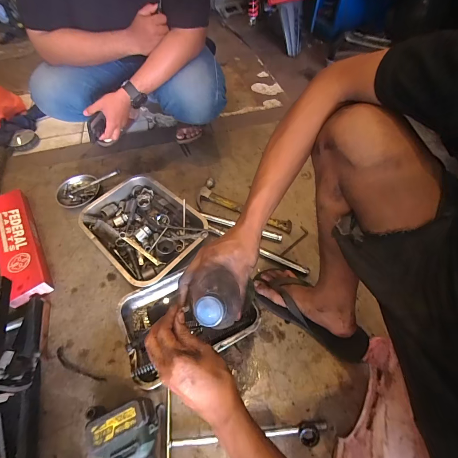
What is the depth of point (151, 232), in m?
0.757
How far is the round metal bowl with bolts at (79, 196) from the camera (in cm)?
93.1
